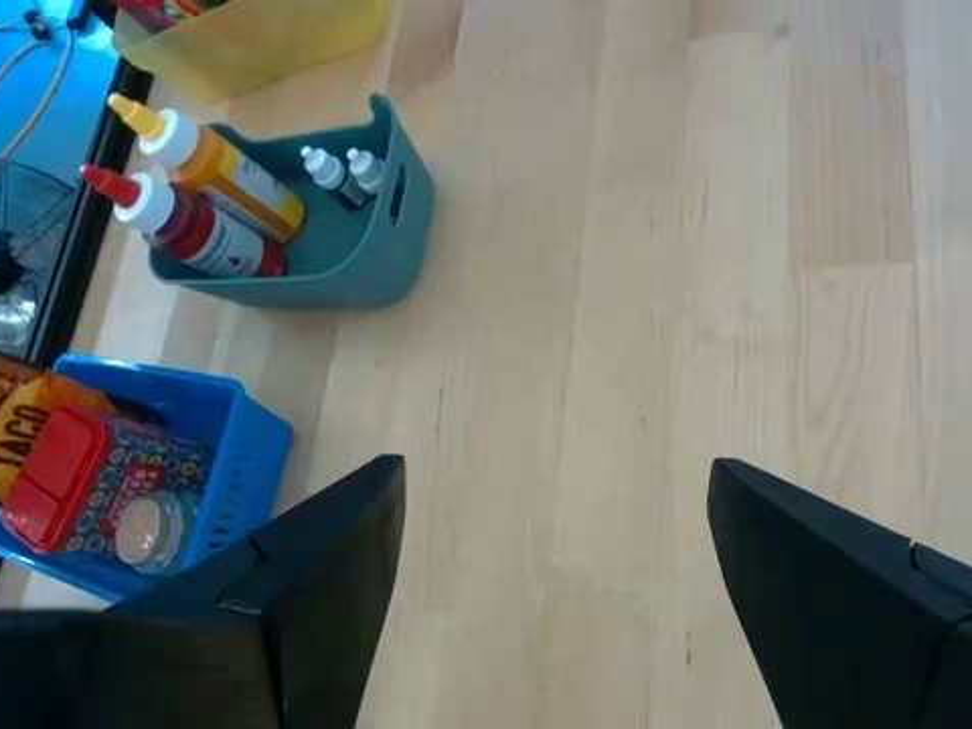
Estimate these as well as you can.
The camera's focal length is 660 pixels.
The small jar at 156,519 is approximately 3.4 centimeters in width.
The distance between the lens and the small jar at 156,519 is 30.3 centimeters.
